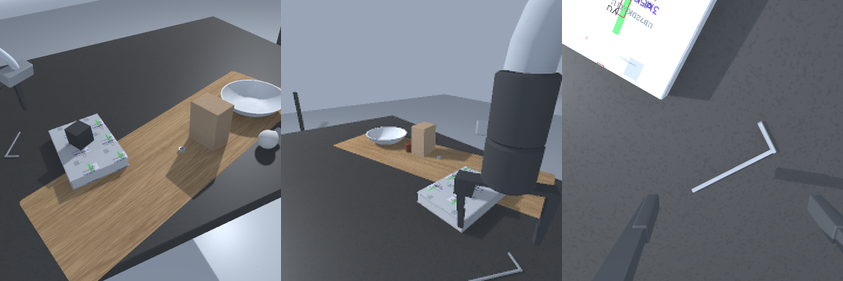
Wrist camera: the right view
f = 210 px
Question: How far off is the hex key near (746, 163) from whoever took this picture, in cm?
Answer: The image puts the hex key near (746, 163) at a depth of 19 cm.

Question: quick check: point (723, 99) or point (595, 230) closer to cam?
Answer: Between point (723, 99) and point (595, 230), the one closer to the camera is point (723, 99).

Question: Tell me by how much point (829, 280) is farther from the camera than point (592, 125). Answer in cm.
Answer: The difference in camera distance, point (829, 280) minus point (592, 125), is 6 cm.

